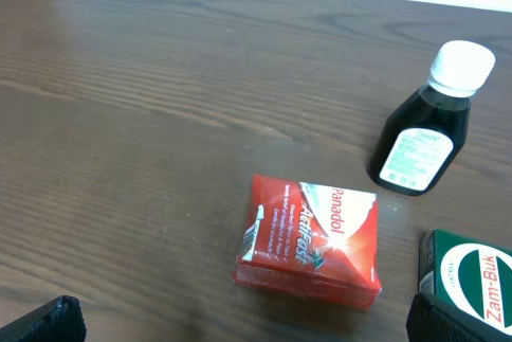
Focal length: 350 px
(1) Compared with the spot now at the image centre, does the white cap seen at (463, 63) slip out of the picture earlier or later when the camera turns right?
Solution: Later
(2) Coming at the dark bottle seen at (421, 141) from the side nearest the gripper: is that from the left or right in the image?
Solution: Left
